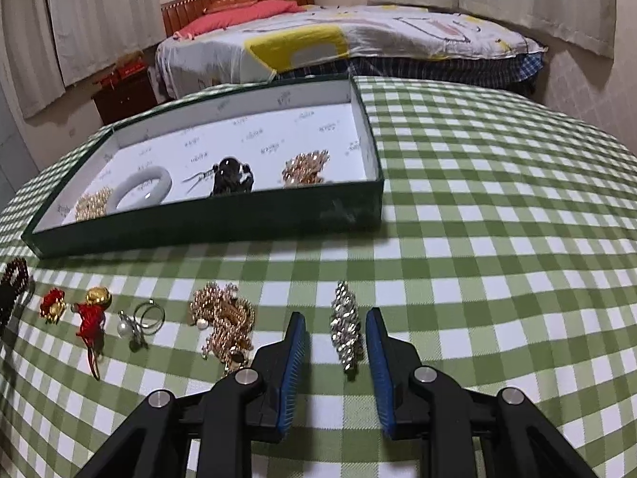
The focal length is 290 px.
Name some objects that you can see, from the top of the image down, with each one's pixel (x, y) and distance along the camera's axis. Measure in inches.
1. white jade bangle: [164, 184], 8.5 in
2. silver ring: [151, 329], 5.3 in

